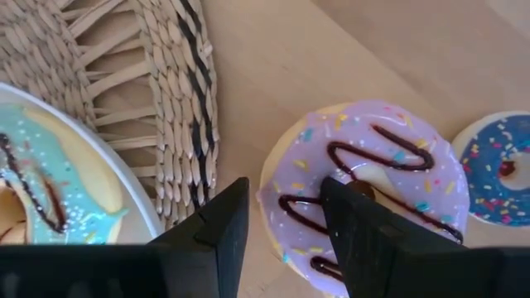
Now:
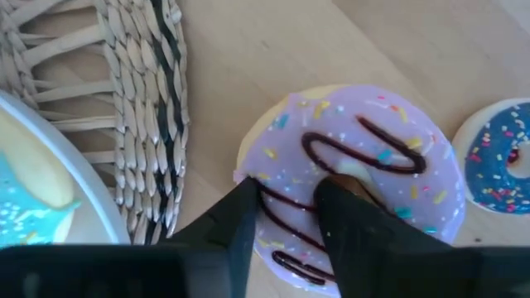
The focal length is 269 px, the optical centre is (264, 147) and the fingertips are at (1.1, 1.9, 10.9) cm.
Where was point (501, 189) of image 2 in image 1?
[493, 199]
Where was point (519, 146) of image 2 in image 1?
[511, 158]
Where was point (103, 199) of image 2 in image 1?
[147, 206]
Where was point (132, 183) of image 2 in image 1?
[169, 194]
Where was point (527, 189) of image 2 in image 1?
[523, 201]
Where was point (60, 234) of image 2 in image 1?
[112, 236]
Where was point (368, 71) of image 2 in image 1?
[380, 87]
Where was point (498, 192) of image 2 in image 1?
[491, 202]
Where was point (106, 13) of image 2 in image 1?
[152, 51]
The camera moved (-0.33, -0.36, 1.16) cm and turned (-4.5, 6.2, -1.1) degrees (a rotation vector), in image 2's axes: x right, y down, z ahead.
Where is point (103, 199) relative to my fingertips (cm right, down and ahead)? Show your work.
Match in image 1: (147, 206)
Lens distortion: small
With the camera's turn undone = (147, 206) rotated by (4.5, -6.2, 1.1) degrees = (112, 184)
Parallax in y = 184 - 199 = -15 px
Pixels from centre = 184 - 147 = 37 px
Depth = (focal length · move down - pixels from centre · move ahead) / parallax = (269 · (-0.36) - 37 · 1.16) / (-15) = (-96.84 - 42.92) / (-15) = -139.76 / (-15) = 9.3 cm
Right of the camera = (x - centre x) · depth / focal length = (103 - 264) · 9.3 / 269 = -5.6 cm
Down from the camera = (y - centre y) · depth / focal length = (199 - 147) · 9.3 / 269 = 1.8 cm
From the fingertips = (right, down, depth) - fingertips = (-5.6, 1.8, 9.3) - (1.1, 1.9, 10.9) = (-6.7, -0.1, -1.6) cm
Between the fingers? no
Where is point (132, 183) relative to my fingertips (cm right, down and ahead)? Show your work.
Match in image 1: (169, 194)
Lens distortion: small
With the camera's turn undone = (169, 194) rotated by (4.5, -6.2, 1.1) degrees = (135, 172)
Parallax in y = 172 - 183 = -11 px
Pixels from centre = 172 - 147 = 25 px
Depth = (focal length · move down - pixels from centre · move ahead) / parallax = (269 · (-0.36) - 25 · 1.16) / (-11) = (-96.84 - 29) / (-11) = -125.84 / (-11) = 11.4 cm
Right of the camera = (x - centre x) · depth / focal length = (132 - 264) · 11.4 / 269 = -5.6 cm
Down from the camera = (y - centre y) · depth / focal length = (183 - 147) · 11.4 / 269 = 1.5 cm
From the fingertips = (right, down, depth) - fingertips = (-5.6, 1.5, 11.4) - (1.1, 1.9, 10.9) = (-6.7, -0.4, 0.5) cm
Between the fingers? no
